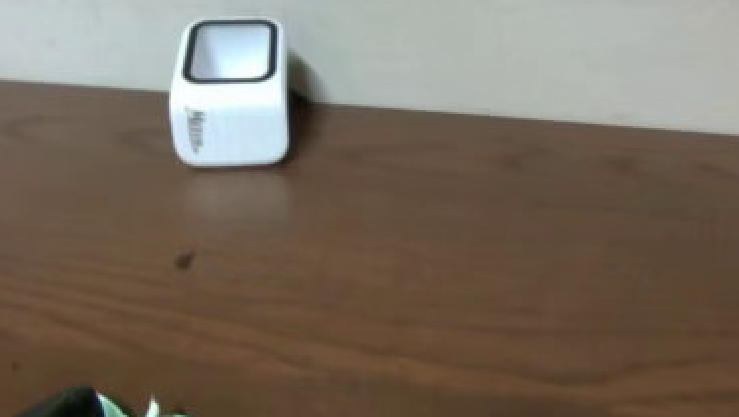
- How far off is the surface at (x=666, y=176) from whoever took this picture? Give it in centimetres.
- 50.4 cm
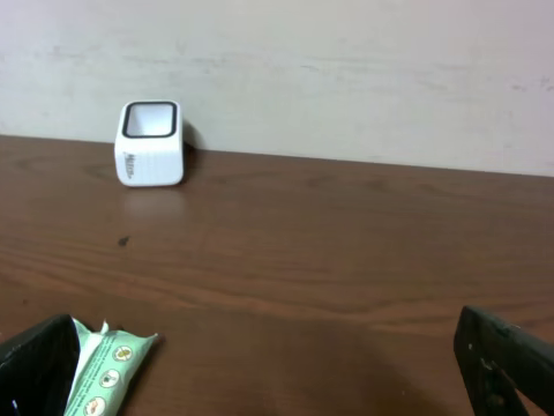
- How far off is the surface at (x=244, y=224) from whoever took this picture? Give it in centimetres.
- 43.3 cm
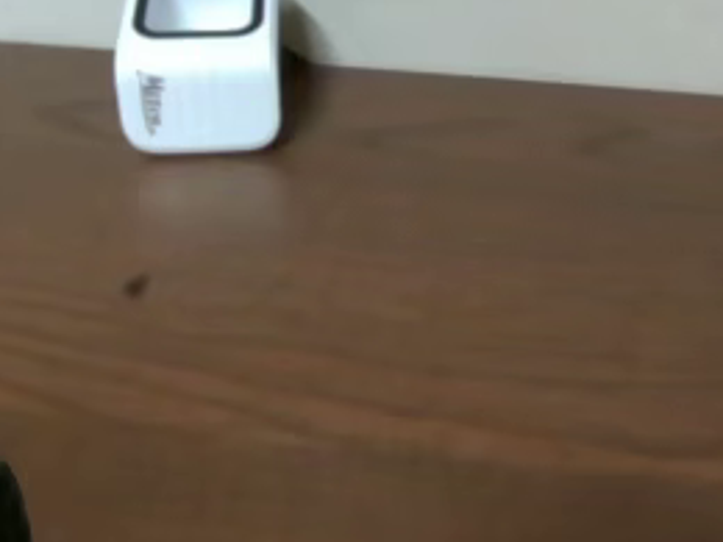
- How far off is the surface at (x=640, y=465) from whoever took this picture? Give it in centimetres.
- 31.5 cm
